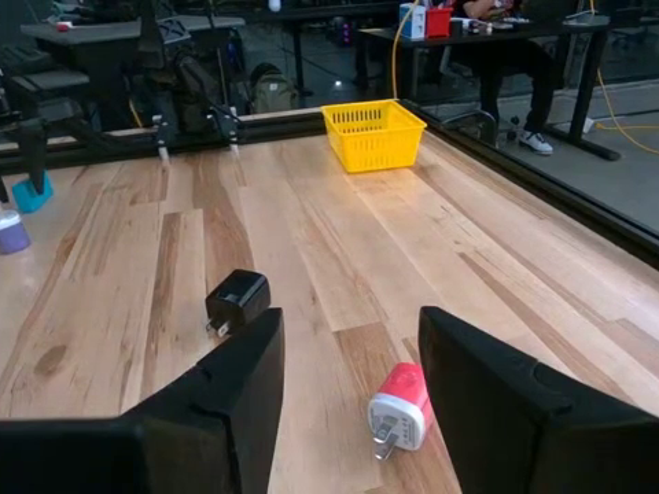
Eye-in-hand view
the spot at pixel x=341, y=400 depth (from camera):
26.9 cm
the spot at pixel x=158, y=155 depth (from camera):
72.2 cm
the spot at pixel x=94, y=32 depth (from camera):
119.0 cm
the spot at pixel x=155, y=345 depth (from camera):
32.0 cm
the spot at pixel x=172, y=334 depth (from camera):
33.0 cm
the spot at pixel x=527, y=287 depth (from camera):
36.0 cm
